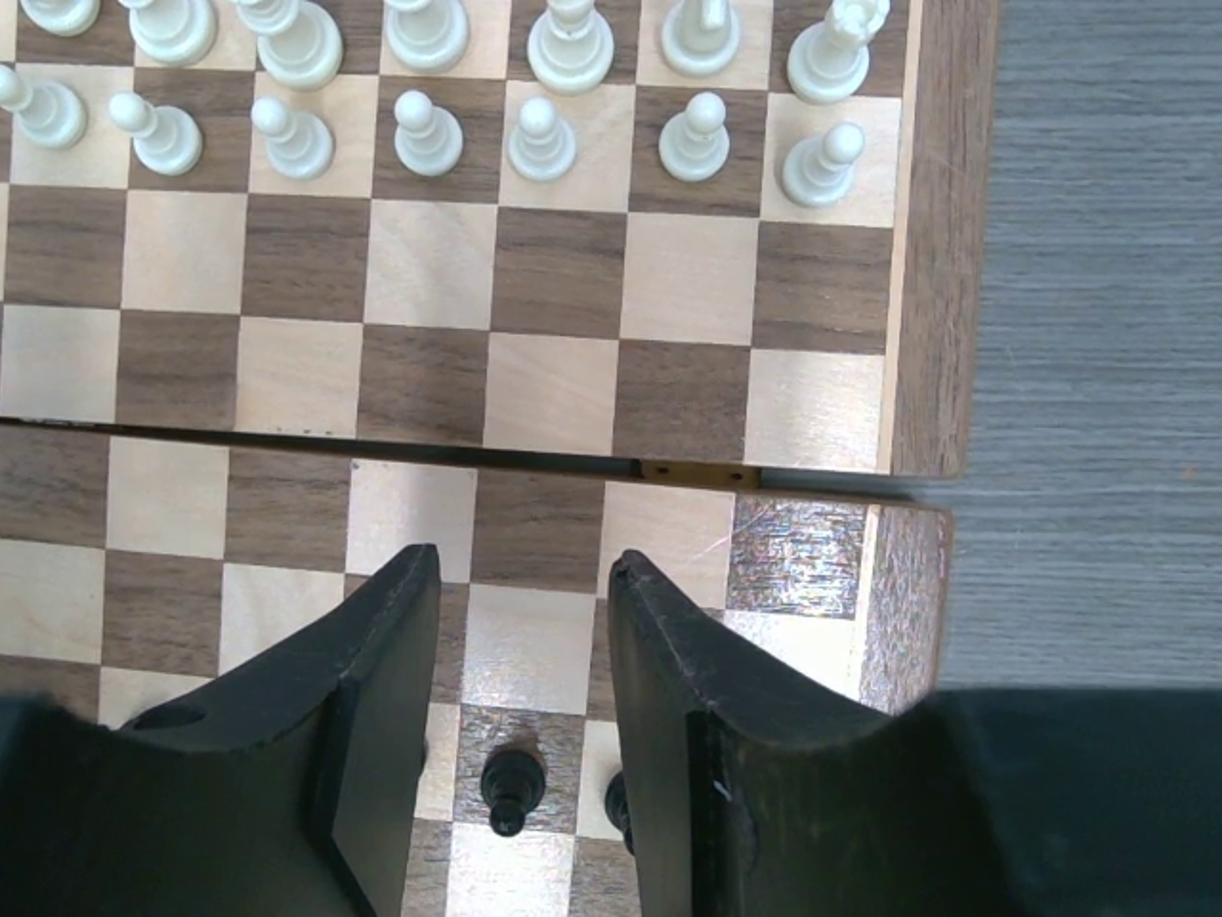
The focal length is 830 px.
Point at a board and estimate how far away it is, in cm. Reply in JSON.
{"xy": [625, 314], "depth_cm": 19.4}
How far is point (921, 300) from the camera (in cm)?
18.9
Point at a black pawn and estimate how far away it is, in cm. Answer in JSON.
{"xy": [512, 772], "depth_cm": 19.5}
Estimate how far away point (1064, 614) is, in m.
0.216
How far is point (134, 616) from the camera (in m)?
0.205
